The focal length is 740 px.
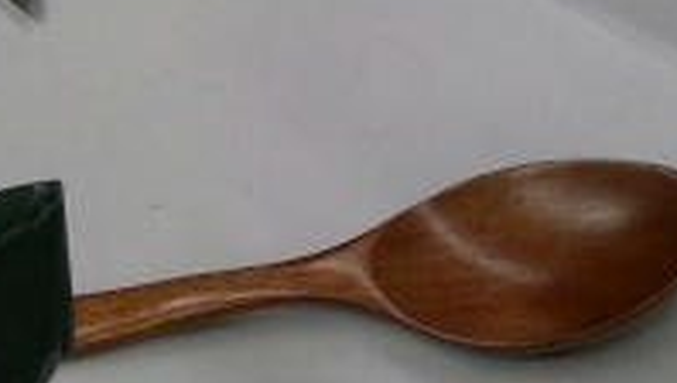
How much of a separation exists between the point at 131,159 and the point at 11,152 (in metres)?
0.04

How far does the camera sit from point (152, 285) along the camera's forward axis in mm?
160

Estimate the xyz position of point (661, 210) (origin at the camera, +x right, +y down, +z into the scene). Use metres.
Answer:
(0.061, 0.003, 0.140)

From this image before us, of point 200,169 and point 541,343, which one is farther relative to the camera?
point 200,169

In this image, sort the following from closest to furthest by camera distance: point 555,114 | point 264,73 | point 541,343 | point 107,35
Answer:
point 541,343 → point 555,114 → point 264,73 → point 107,35

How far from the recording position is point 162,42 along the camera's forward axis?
22.1cm

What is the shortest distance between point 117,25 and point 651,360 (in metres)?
0.18

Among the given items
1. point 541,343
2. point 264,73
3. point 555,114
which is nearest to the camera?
point 541,343

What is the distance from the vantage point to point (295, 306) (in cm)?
15.9

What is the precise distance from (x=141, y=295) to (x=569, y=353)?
3.44 inches

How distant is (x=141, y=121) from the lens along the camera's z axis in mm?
202

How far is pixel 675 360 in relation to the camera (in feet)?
0.46

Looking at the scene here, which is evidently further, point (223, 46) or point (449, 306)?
point (223, 46)

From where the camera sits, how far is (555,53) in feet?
0.63

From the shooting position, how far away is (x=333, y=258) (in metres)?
0.15

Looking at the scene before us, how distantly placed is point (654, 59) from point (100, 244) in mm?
145

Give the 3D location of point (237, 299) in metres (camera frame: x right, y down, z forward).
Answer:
(-0.021, 0.022, 0.154)

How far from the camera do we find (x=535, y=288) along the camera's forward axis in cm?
14.2

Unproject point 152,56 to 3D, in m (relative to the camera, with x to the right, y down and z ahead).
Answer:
(-0.055, -0.040, 0.218)

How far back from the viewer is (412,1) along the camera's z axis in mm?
215

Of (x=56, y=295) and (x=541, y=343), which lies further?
(x=541, y=343)

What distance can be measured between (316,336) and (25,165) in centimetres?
9.7

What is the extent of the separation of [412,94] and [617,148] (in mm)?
52
